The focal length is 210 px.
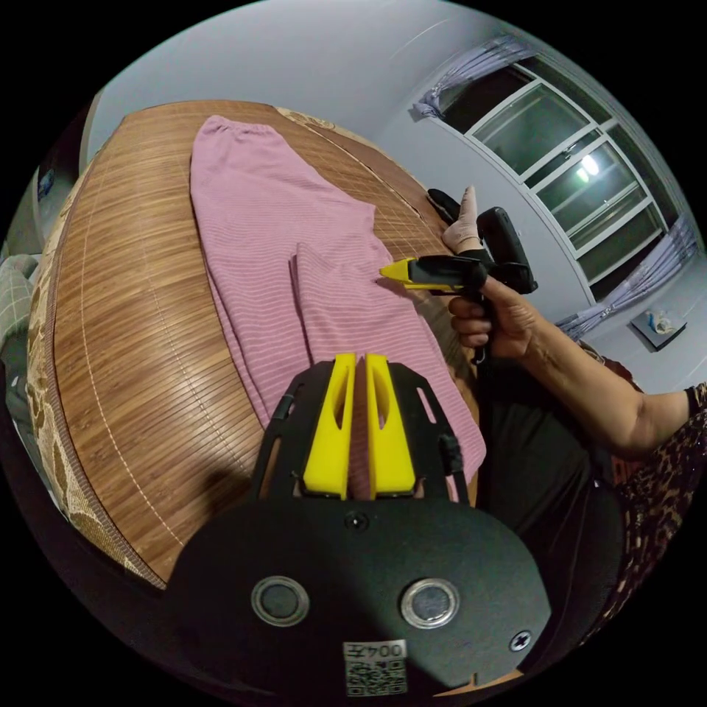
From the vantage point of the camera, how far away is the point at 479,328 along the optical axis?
0.23 m

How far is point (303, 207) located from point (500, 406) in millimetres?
434

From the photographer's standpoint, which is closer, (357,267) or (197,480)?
(197,480)

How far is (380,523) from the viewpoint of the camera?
0.04 meters

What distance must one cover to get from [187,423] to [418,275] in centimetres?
24.7

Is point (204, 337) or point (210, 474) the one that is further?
point (204, 337)

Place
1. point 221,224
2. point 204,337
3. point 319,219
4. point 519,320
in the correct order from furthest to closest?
point 319,219 > point 519,320 > point 221,224 > point 204,337

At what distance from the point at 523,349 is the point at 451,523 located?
0.26m

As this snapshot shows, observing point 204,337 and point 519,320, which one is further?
point 519,320

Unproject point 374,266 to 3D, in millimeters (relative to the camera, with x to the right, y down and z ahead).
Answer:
(26, -122, 259)

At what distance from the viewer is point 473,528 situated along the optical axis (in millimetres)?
41

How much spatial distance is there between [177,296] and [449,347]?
1.206 feet

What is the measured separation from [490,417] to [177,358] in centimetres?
42.3

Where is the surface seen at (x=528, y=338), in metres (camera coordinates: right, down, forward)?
(0.216, -0.026, 0.205)

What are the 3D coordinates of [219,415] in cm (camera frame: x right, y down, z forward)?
(-9.3, 3.9, 12.3)

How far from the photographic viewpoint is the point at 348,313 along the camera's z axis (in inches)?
7.91

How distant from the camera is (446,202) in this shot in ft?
2.67

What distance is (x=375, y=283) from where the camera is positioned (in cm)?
24.4

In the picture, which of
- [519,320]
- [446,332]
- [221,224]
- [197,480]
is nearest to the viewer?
[197,480]

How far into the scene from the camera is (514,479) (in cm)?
21.9

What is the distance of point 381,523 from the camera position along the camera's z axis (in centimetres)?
4.5

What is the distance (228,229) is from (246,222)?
0.080 ft

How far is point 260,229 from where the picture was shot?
18.3 cm
